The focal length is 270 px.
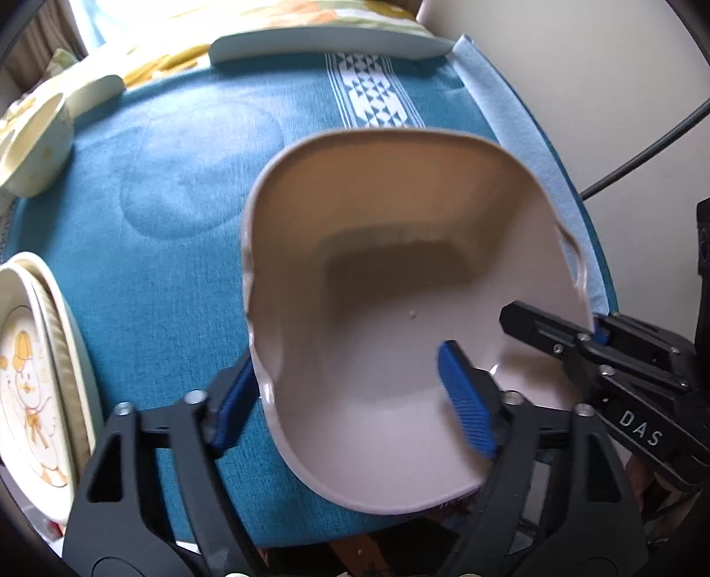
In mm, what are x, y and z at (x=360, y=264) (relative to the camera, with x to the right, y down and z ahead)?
(3, -4, 150)

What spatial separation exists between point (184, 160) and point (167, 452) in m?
0.19

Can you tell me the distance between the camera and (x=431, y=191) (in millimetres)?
138

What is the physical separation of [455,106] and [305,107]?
0.14m

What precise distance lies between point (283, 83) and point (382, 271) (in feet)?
0.62

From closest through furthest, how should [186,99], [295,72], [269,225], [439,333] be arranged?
[269,225], [439,333], [186,99], [295,72]

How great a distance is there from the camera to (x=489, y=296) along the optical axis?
0.15m

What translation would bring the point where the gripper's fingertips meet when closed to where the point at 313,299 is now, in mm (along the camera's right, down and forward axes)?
(-21, -21, 7)

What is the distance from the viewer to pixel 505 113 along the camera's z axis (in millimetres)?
190

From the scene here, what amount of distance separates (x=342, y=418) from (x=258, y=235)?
0.09 metres

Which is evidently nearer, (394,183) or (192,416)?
(192,416)

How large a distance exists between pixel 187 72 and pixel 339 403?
31.2cm

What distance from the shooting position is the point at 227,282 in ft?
0.45

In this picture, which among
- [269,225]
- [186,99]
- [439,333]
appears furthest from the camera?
[186,99]

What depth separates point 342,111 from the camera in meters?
0.19

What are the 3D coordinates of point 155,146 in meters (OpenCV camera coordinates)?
(-0.156, -0.098, 0.155)

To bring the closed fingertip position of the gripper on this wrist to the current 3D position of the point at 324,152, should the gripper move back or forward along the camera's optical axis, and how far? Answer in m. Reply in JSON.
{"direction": "back", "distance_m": 0.025}

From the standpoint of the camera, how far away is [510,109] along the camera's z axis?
0.602 ft

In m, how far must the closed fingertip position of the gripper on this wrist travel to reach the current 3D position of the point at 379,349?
0.02

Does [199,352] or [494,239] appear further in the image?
[494,239]

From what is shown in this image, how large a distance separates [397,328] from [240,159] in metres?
0.15

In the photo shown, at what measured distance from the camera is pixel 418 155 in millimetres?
118

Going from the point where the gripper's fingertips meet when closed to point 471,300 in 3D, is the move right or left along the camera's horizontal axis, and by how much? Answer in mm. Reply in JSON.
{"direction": "right", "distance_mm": 70}

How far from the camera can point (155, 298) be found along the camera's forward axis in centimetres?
12.6

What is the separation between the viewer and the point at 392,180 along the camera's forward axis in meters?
0.13

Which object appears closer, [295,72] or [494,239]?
[494,239]

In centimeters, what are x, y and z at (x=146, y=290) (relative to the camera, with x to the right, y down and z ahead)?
(-12.2, 1.1, 12.6)
